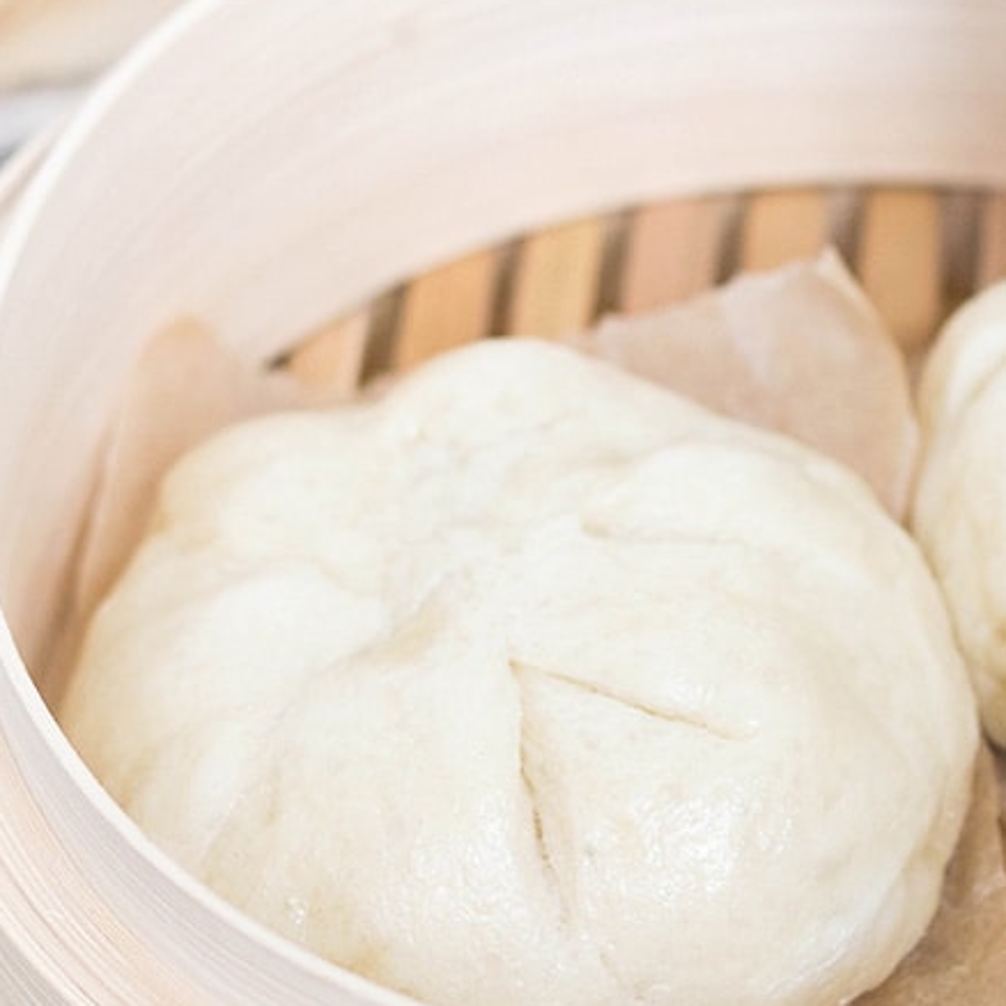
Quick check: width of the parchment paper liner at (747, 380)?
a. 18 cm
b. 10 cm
b. 10 cm
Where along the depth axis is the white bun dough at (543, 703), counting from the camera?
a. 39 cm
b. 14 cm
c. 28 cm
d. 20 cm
a. 39 cm
